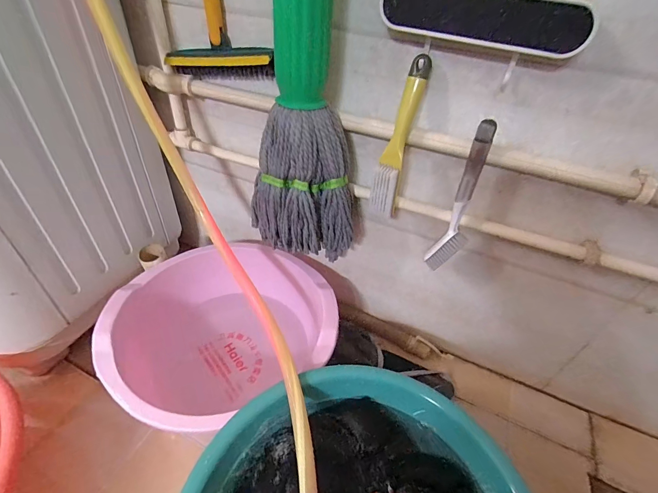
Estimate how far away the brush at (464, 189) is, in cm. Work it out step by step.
Edge pixels: (495, 121), (432, 271)
Real size across the view ≈ 23.6 cm
Size in the image = √((495 − 432)² + (271 − 121)²) = 163 px
Focal length ≈ 340 px
Depth = focal length × real size ÷ size in the image = 340 × 23.6 ÷ 163 = 49.2 cm
